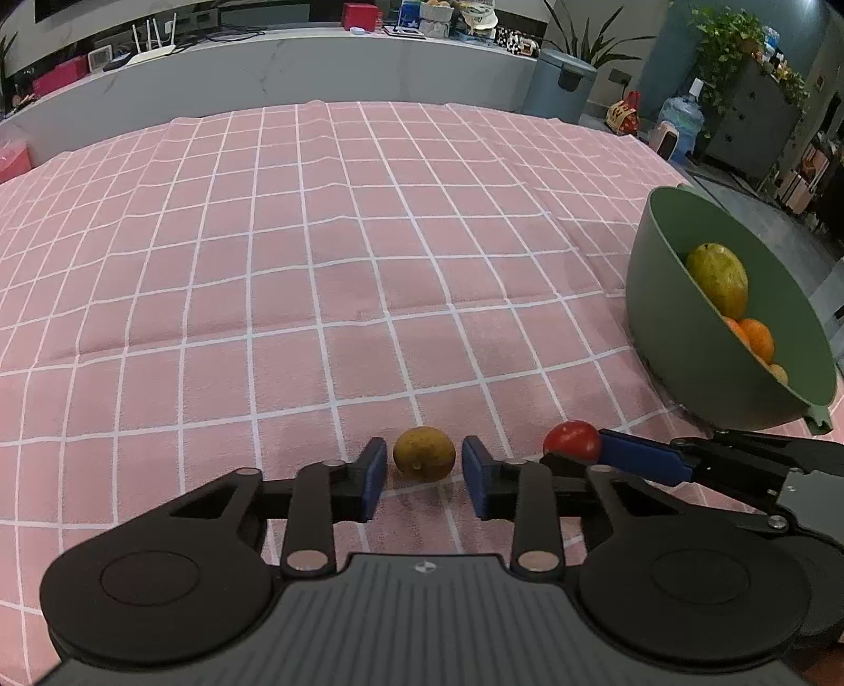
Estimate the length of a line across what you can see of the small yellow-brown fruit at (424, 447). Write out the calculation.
Actual size: about 2.4 cm
Endpoints: (424, 426), (424, 481)
Apparent size = 481 - 426 = 55 px
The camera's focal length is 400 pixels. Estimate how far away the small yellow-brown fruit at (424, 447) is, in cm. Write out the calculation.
Depth = focal length * actual size / apparent size = 400 * 2.4 / 55 = 17.5 cm
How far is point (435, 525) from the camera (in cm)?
16.1
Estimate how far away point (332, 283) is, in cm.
22.8
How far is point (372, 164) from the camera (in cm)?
31.9
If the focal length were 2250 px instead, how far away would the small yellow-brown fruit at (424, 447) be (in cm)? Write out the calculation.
Depth = focal length * actual size / apparent size = 2250 * 2.4 / 55 = 98.2 cm
